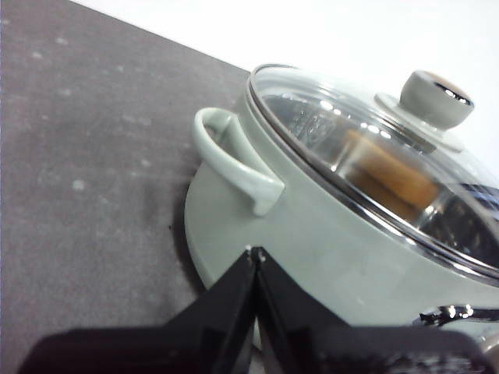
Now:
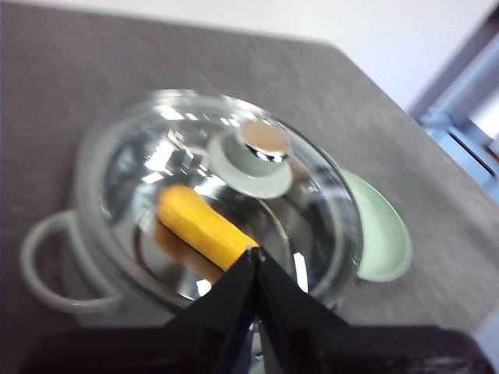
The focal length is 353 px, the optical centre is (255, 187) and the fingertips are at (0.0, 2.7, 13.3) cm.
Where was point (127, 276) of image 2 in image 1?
[302, 158]
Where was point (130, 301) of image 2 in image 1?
[294, 195]
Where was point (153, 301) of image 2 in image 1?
[333, 190]
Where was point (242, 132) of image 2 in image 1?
[425, 73]
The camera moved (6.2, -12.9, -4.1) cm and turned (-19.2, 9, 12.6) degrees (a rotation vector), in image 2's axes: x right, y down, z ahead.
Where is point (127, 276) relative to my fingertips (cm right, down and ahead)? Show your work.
In image 1: (302, 158)
Lens distortion: small
Without the rotation = (302, 158) rotated by (19.2, -9, -12.6) degrees = (226, 28)
Shift in y = 28 - 276 = -248 px
Pixels from centre = 28 - 187 = -159 px
Depth = (focal length * move down - pixels from centre * move ahead) / shift = (353 * (-12.9) - (-159) * (-4.1)) / (-248) = (-4553.7 - 651.9) / (-248) = -5205.6 / (-248) = 21.0 cm
Right of the camera = (x - centre x) * depth / focal length = (127 - 255) * 21.0 / 353 = -7.6 cm
Down from the camera = (y - centre y) * depth / focal length = (276 - 187) * 21.0 / 353 = 5.3 cm
From the fingertips = (right, down, depth) - fingertips = (-7.6, 5.3, 21.0) - (0.0, 2.7, 13.3) = (-7.6, 2.6, 7.7) cm
Between the fingers? no
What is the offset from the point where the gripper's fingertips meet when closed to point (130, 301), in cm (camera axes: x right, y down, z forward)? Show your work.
In image 1: (294, 195)
Lens distortion: small
Without the rotation = (294, 195) rotated by (19.2, -9, -12.6) degrees = (226, 71)
Shift in y = 71 - 301 = -230 px
Pixels from centre = 71 - 187 = -116 px
Depth = (focal length * move down - pixels from centre * move ahead) / shift = (353 * (-12.9) - (-116) * (-4.1)) / (-230) = (-4553.7 - 475.6) / (-230) = -5029.3 / (-230) = 21.9 cm
Right of the camera = (x - centre x) * depth / focal length = (130 - 255) * 21.9 / 353 = -7.8 cm
Down from the camera = (y - centre y) * depth / focal length = (301 - 187) * 21.9 / 353 = 7.1 cm
From the fingertips = (right, down, depth) - fingertips = (-7.8, 7.1, 21.9) - (0.0, 2.7, 13.3) = (-7.8, 4.4, 8.6) cm
Between the fingers? no
